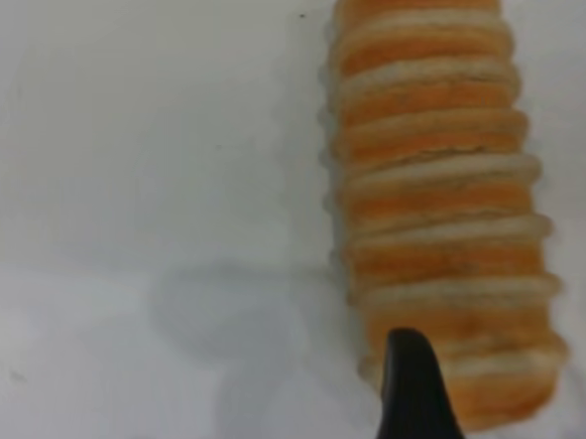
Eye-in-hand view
1. distance from camera to the surface at 122,196?
[A] 4 cm
[B] 8 cm
[C] 2 cm
[D] 18 cm
D
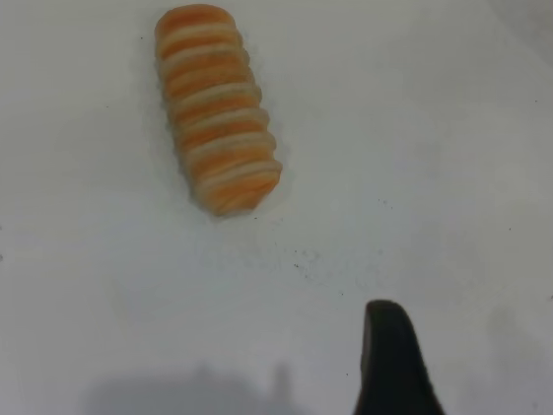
2. distance from camera to the bread near 215,109?
[A] 34 cm
[B] 54 cm
[C] 86 cm
A
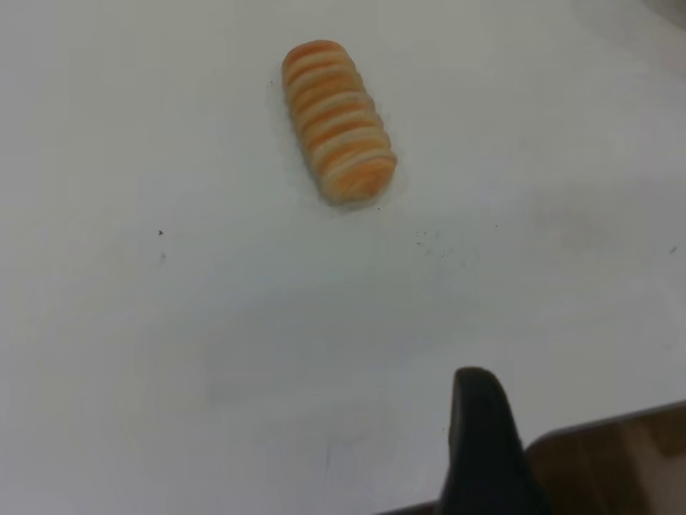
3. distance from camera to the long bread near 338,121?
[A] 86 cm
[B] 45 cm
[C] 167 cm
[D] 23 cm
B
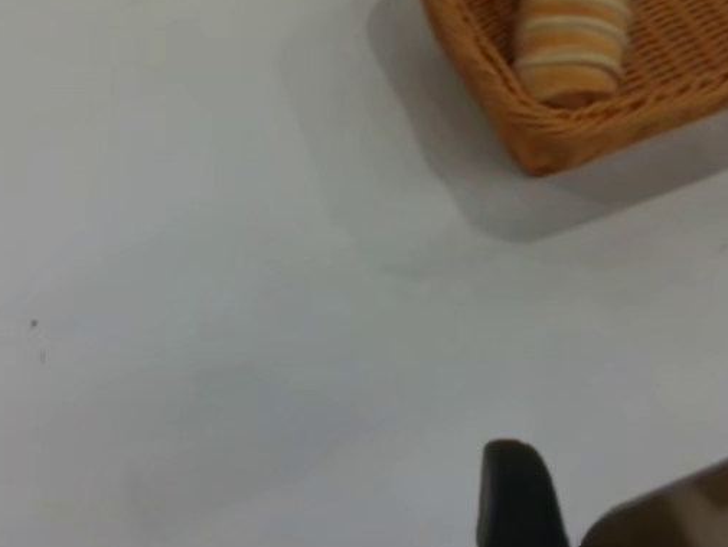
4. distance from camera to the surface at 247,324?
[A] 81 cm
[B] 43 cm
[C] 154 cm
[D] 23 cm
B
